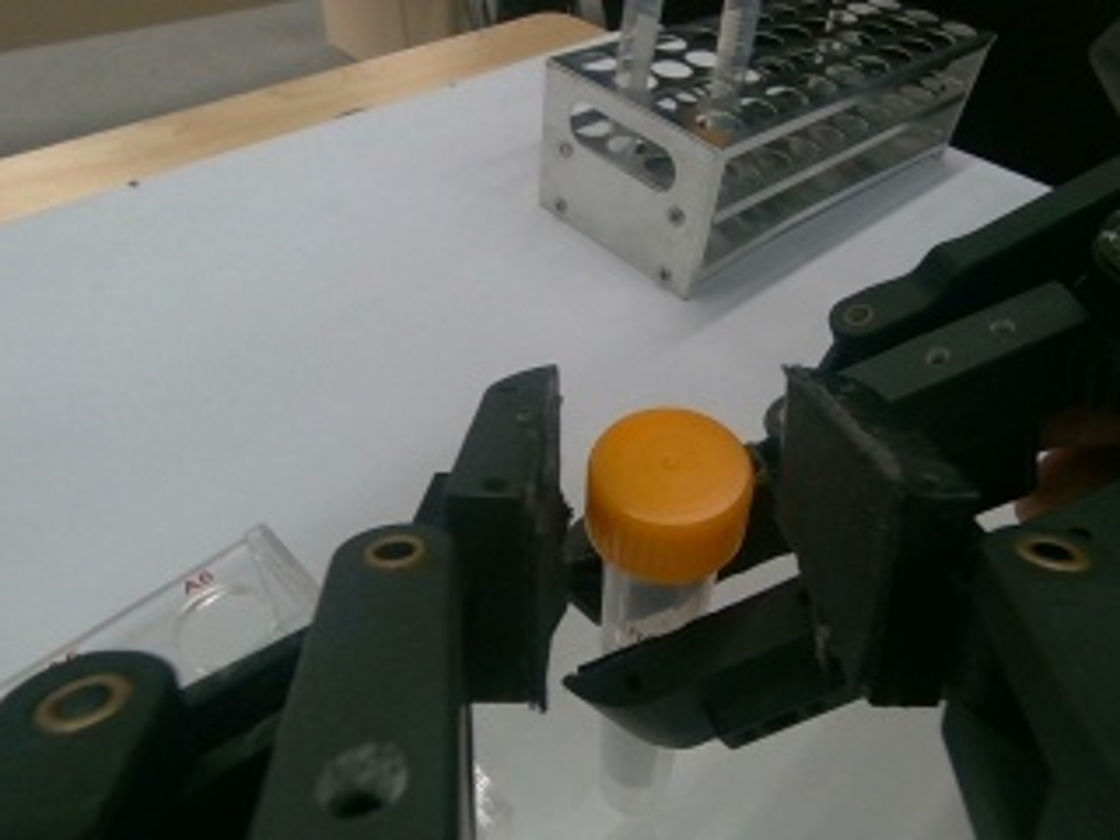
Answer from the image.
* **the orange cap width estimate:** 0.020 m.
